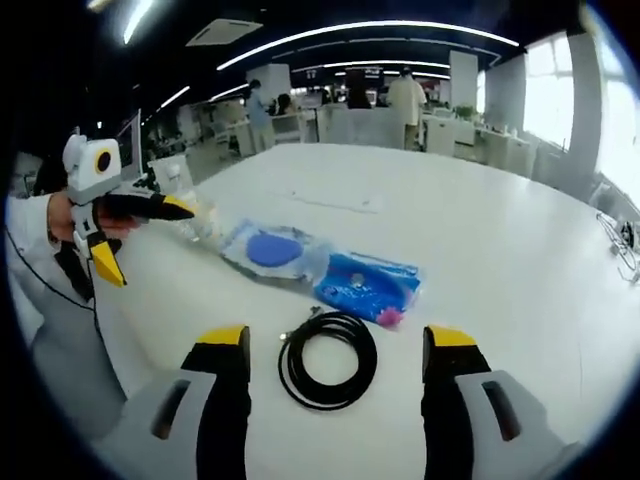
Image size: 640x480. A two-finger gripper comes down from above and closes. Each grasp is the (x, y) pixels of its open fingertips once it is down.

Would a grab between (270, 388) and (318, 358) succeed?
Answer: Yes

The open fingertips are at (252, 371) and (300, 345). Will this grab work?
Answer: No

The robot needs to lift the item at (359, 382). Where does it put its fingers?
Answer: [[303, 318], [316, 347]]

